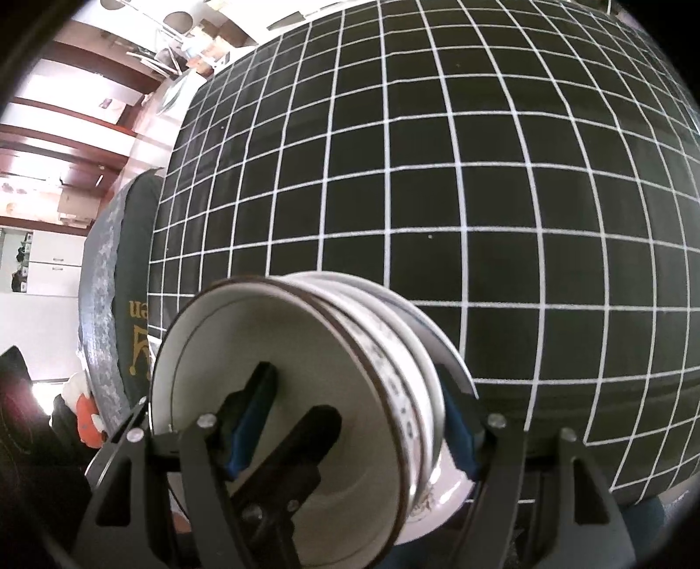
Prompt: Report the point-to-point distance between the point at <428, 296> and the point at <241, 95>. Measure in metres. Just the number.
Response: 0.346

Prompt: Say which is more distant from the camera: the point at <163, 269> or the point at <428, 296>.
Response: point at <163, 269>

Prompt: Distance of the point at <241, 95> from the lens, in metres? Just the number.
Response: 0.259

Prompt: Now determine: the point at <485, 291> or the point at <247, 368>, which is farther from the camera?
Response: point at <485, 291>

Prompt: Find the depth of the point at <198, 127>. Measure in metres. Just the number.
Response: 0.295

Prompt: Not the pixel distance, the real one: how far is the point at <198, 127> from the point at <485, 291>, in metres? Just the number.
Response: 0.427

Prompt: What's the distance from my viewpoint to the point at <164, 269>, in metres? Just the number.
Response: 0.297

